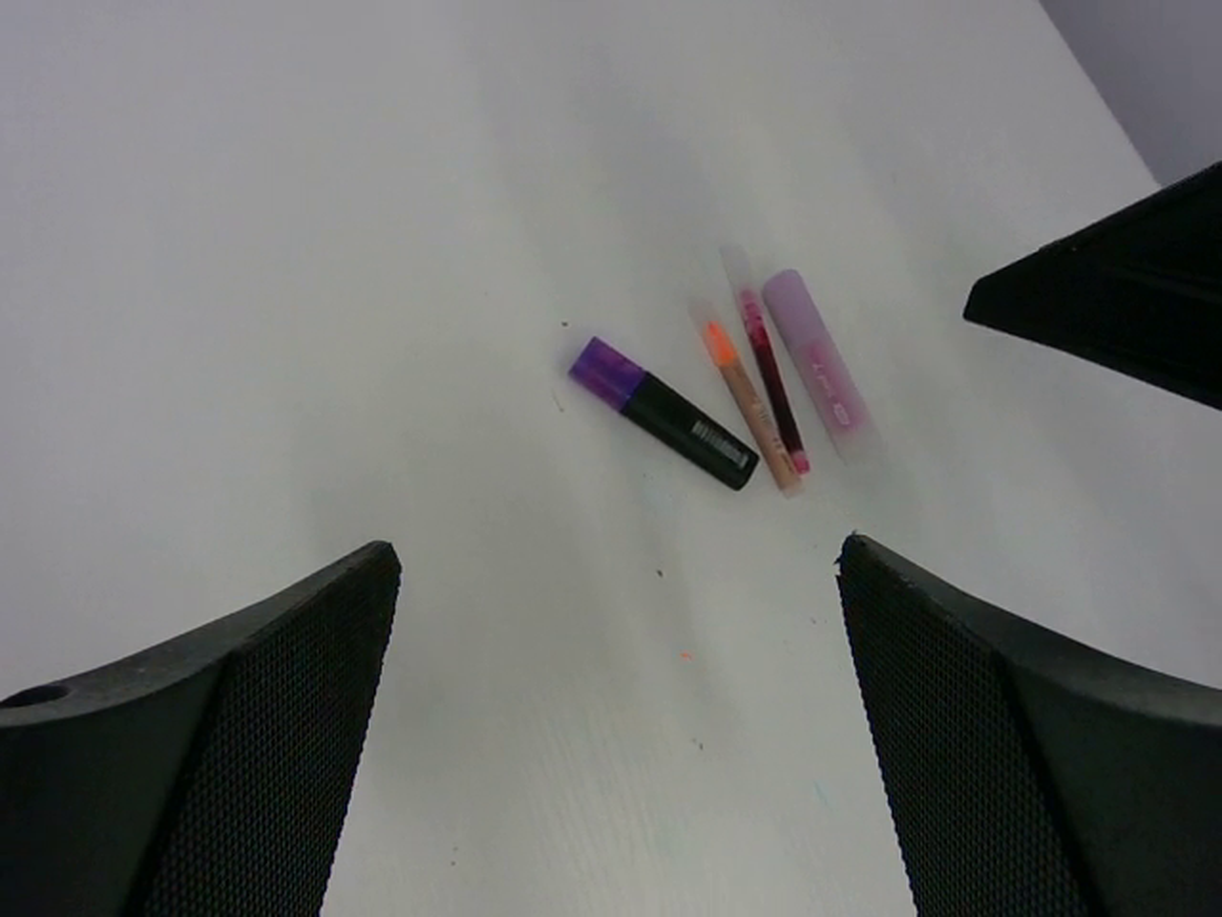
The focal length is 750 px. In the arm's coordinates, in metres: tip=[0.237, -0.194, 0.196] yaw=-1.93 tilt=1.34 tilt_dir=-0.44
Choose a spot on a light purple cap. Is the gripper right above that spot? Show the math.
Light purple cap: at (604, 371)
Where the gripper would land: (478, 691)
Error right in the picture ≈ 0.047 m
Error up in the picture ≈ 0.151 m
Picture right, in the arm's axes = (cos(yaw), sin(yaw)) = (cos(-1.93), sin(-1.93)) = (-0.352, -0.936)
Picture up, in the arm's axes = (-sin(yaw), cos(yaw)) = (0.936, -0.352)
Move = error right * picture right + error up * picture up = 0.047 * (-0.352, -0.936) + 0.151 * (0.936, -0.352) = (0.125, -0.097) m
New position = tip + move = (0.237, -0.194) + (0.125, -0.097) = (0.362, -0.291) m
Length of the move = sqrt(0.125^2 + (-0.097)^2) = 0.158 m
Lined up (within 0.02 m)? 0.158 >= 0.02, so no
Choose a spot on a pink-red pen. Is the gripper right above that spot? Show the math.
Pink-red pen: at (736, 262)
Where the gripper would land: (478, 691)
Error right in the picture ≈ 0.130 m
Error up in the picture ≈ 0.248 m
Picture right, in the arm's axes = (cos(yaw), sin(yaw)) = (cos(-1.93), sin(-1.93)) = (-0.352, -0.936)
Picture up, in the arm's axes = (-sin(yaw), cos(yaw)) = (0.936, -0.352)
Move = error right * picture right + error up * picture up = 0.130 * (-0.352, -0.936) + 0.248 * (0.936, -0.352) = (0.186, -0.209) m
New position = tip + move = (0.237, -0.194) + (0.186, -0.209) = (0.423, -0.403) m
Length of the move = sqrt(0.186^2 + (-0.209)^2) = 0.280 m
Lined up (within 0.02 m)? 0.280 >= 0.02, so no
